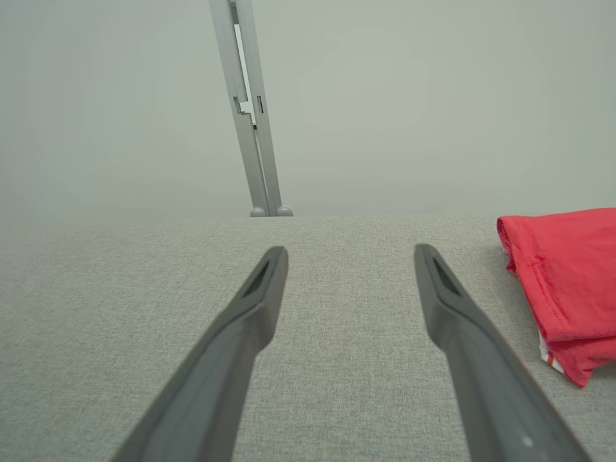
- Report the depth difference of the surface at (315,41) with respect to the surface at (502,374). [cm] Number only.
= 57.9
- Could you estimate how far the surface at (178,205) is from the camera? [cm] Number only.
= 85.7
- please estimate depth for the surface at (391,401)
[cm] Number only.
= 20.7
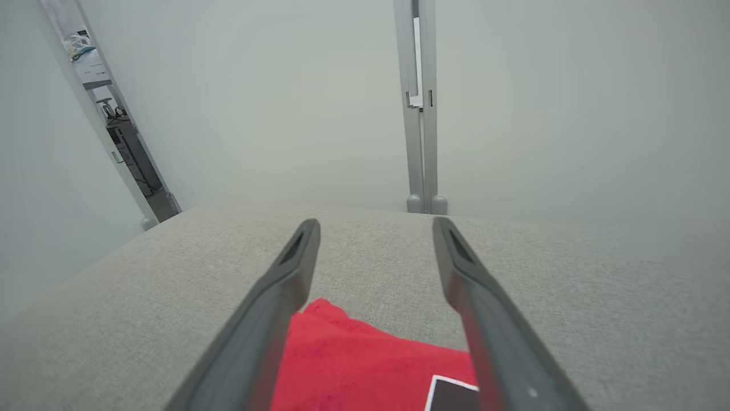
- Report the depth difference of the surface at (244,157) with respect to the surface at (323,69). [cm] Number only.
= 22.8
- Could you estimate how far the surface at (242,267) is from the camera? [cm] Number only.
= 36.6
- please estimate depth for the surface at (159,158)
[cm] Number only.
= 106.9
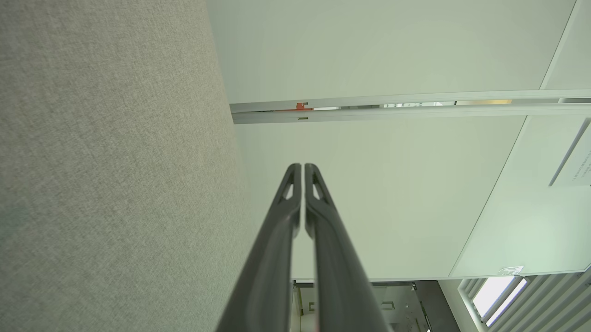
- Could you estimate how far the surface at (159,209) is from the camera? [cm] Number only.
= 20.9
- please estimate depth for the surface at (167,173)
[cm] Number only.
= 22.1
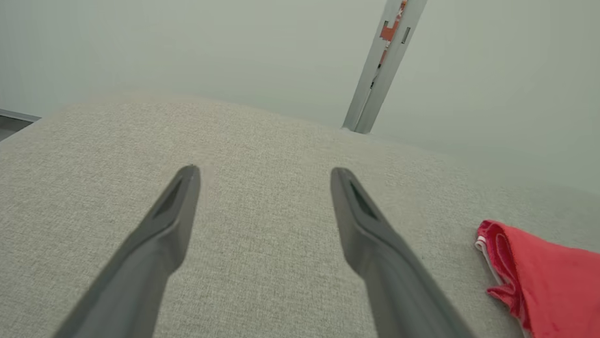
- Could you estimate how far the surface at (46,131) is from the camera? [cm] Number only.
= 31.6
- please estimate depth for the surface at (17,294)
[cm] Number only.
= 17.3
